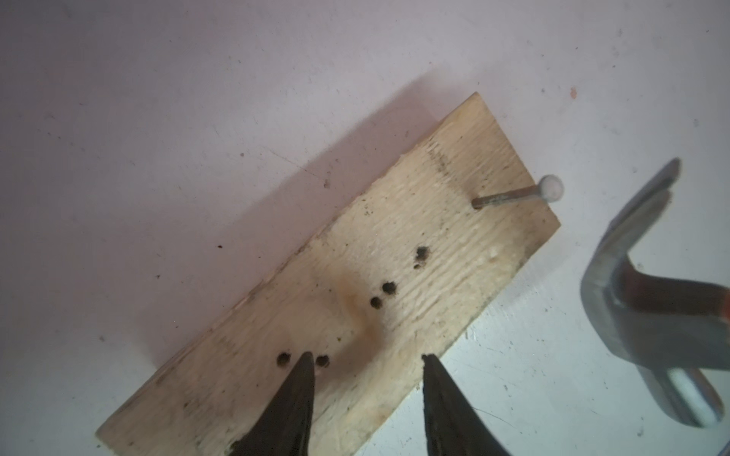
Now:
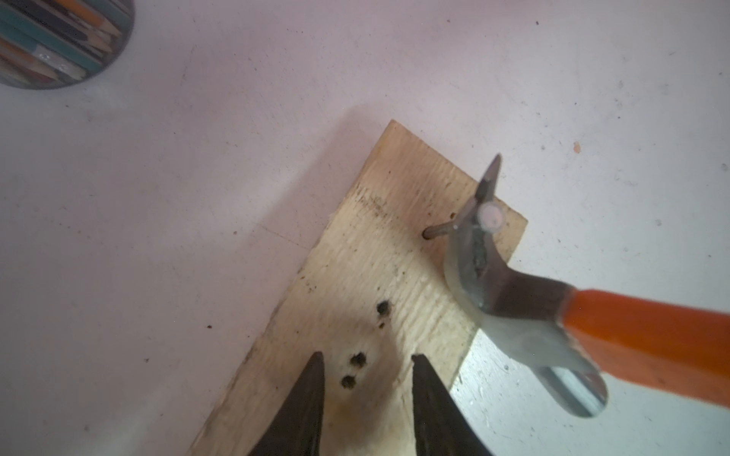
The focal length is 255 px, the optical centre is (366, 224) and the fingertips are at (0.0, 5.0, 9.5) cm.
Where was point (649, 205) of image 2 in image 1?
[629, 153]
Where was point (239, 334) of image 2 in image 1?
[250, 255]
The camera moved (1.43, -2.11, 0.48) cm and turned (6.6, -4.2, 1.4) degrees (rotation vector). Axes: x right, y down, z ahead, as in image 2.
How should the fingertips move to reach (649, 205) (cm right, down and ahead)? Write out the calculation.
Same point in image 1: (629, 153)
Lens distortion: small, but non-square pixels can throw off triangulation
Depth by eye ≈ 17.6 cm
Right of the camera = (x - centre x) × depth / focal length = (649 - 366) × 17.6 / 255 = 19.5 cm
Down from the camera = (y - centre y) × depth / focal length = (205 - 224) × 17.6 / 255 = -1.3 cm
Offset = (right, down, depth) - fingertips = (19.5, -1.3, 17.6) - (0.0, 5.0, 9.5) = (19.5, -6.3, 8.1) cm
Is that point where the fingertips would close? no
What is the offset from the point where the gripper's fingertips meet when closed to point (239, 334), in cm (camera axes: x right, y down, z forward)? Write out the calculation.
Same point in image 1: (250, 255)
Lens distortion: small, but non-square pixels can throw off triangulation
Depth by eye ≈ 13.2 cm
Right of the camera ≈ -6.6 cm
Down from the camera ≈ 5.4 cm
Offset = (right, down, depth) - fingertips = (-6.6, 5.4, 13.2) - (0.0, 5.0, 9.5) = (-6.6, 0.4, 3.7) cm
Is that point where the fingertips would close? no
